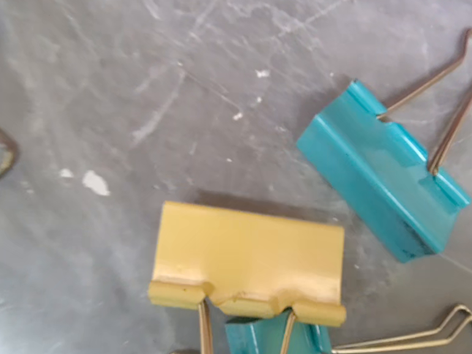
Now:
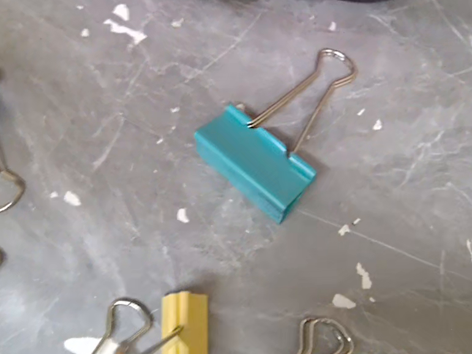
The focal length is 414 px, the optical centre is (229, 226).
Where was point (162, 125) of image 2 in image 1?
[242, 93]
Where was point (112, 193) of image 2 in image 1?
[161, 184]
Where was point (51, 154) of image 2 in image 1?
[64, 107]
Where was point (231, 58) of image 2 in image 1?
[346, 14]
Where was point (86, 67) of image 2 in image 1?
out of view
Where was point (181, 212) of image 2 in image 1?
hidden
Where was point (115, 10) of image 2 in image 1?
out of view
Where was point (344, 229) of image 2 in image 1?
out of view
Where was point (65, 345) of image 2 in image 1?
out of view
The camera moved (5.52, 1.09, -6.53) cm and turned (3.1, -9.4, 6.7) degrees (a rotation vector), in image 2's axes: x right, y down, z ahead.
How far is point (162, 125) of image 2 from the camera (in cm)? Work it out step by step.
Match in image 1: (242, 93)
Lens distortion: small, but non-square pixels can throw off triangulation
Depth by eye ≈ 20.1 cm
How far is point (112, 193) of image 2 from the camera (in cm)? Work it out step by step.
Match in image 1: (161, 184)
Lens distortion: small
With the camera's turn undone = (161, 184) rotated by (-3.1, 9.4, -6.7) degrees = (226, 211)
Shift in x = 226 - 112 = 114 px
Pixels from centre = 226 - 229 = -3 px
Depth = (focal length · move right - pixels from centre · move ahead) / shift = (414 · 5.52 - (-3) · (-6.53)) / 114 = (2285.28 - 19.59) / 114 = 2265.69 / 114 = 19.9 cm
